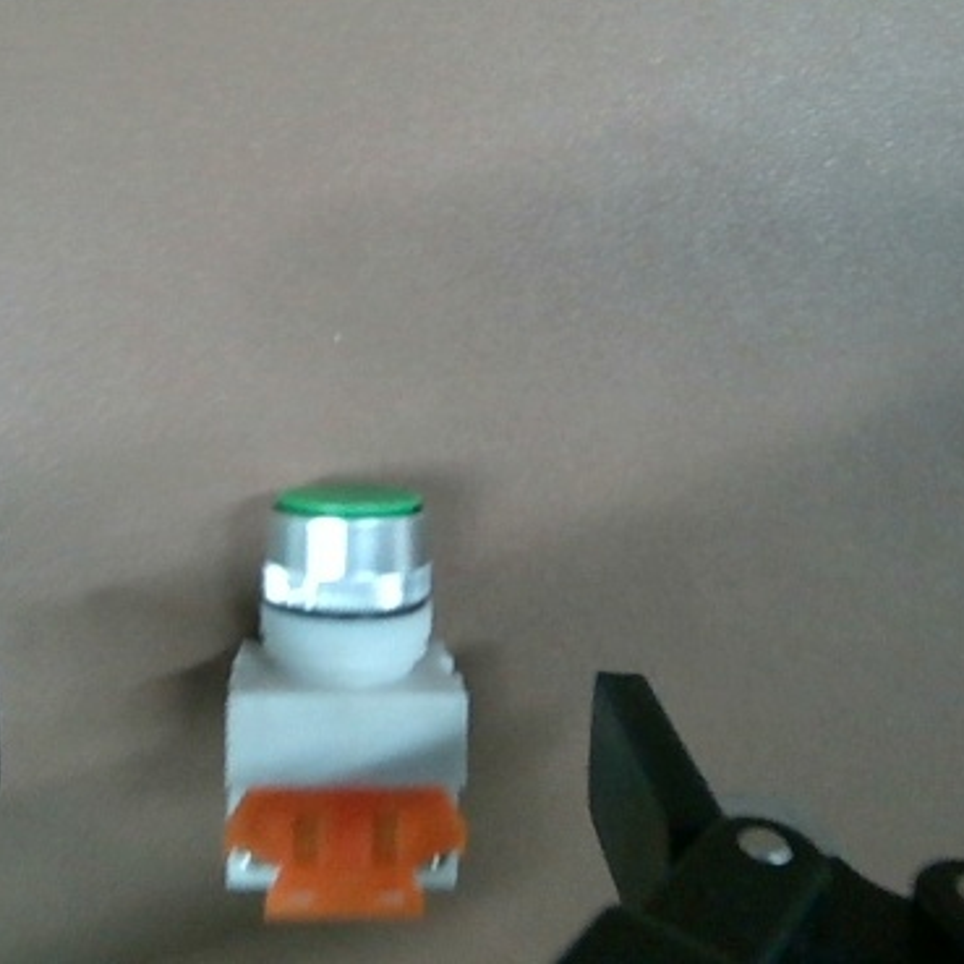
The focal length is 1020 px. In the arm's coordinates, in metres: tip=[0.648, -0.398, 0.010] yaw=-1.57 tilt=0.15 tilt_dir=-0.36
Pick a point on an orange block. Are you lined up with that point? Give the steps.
Orange block: at (346, 852)
Where the gripper would land: (294, 731)
Error right in the picture: about 0.008 m
Error up in the picture: about -0.014 m
Picture right, in the arm's axes = (cos(yaw), sin(yaw)) = (cos(-1.57), sin(-1.57)) = (0.001, -1.000)
Picture up, in the arm's axes = (-sin(yaw), cos(yaw)) = (1.000, 0.001)
Move = error right * picture right + error up * picture up = 0.008 * (0.001, -1.000) + (-0.014) * (1.000, 0.001) = (-0.014, -0.008) m
New position = tip + move = (0.648, -0.398) + (-0.014, -0.008) = (0.634, -0.406) m
Length of the move = sqrt((-0.014)^2 + (-0.008)^2) = 0.016 m
Lined up (within 0.02 m)? 0.016 < 0.02, so yes
